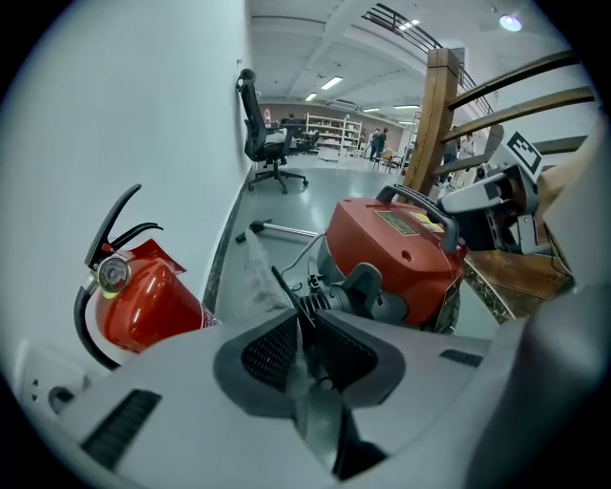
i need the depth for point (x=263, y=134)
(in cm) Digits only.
102.2
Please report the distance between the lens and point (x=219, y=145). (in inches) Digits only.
25.5
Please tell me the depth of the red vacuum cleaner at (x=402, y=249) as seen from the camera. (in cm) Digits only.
12.8
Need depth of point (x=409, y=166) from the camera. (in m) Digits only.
0.779
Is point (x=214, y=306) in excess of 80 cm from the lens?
Nope.
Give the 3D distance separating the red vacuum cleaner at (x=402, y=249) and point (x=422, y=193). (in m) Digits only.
1.012
